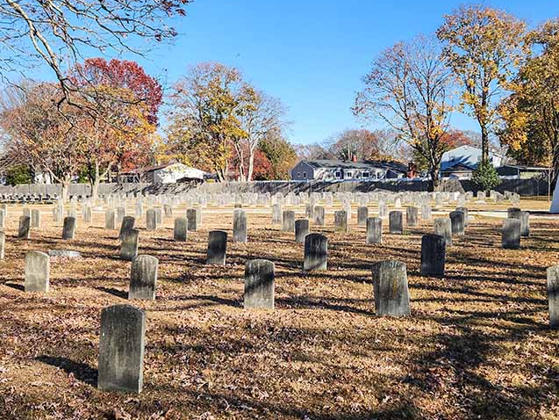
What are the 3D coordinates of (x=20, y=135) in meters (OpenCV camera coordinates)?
(-18.07, -5.17, 35.20)

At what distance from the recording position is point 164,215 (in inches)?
930

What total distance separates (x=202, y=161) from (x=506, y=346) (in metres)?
48.4

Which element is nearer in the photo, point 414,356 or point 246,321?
point 414,356

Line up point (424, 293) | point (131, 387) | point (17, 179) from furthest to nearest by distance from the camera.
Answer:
point (17, 179)
point (424, 293)
point (131, 387)

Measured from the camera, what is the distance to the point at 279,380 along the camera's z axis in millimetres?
4856

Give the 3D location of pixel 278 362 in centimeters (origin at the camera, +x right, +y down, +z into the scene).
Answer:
(-1, 157, 528)

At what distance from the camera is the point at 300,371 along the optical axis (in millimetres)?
5063

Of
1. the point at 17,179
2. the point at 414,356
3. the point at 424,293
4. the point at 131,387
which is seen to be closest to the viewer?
the point at 131,387

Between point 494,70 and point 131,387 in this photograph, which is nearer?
point 131,387

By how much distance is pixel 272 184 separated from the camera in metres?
54.9

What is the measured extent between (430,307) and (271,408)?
382 centimetres

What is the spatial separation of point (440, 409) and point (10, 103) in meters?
41.2

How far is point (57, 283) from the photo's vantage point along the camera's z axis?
8969 millimetres

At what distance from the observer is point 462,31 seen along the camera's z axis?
135ft

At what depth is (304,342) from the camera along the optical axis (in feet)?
19.4

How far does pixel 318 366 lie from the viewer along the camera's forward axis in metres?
5.17

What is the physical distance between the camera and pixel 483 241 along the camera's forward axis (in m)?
13.8

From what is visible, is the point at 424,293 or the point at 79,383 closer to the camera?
the point at 79,383

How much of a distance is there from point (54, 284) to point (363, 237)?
345 inches

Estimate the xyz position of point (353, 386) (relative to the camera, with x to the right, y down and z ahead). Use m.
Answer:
(0.68, 1.62, 4.72)

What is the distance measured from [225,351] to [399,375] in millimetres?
1874

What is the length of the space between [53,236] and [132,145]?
19988 millimetres
